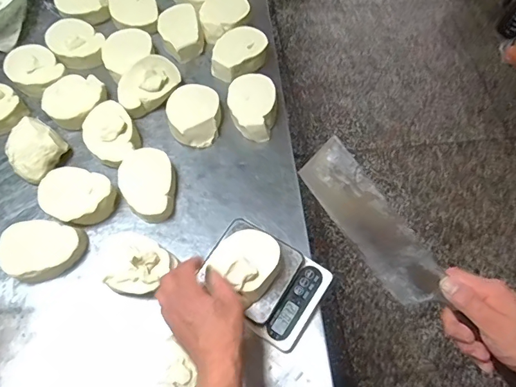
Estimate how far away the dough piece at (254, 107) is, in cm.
78.4
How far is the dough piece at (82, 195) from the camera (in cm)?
69.6
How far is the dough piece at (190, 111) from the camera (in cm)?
77.8
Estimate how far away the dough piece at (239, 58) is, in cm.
83.4
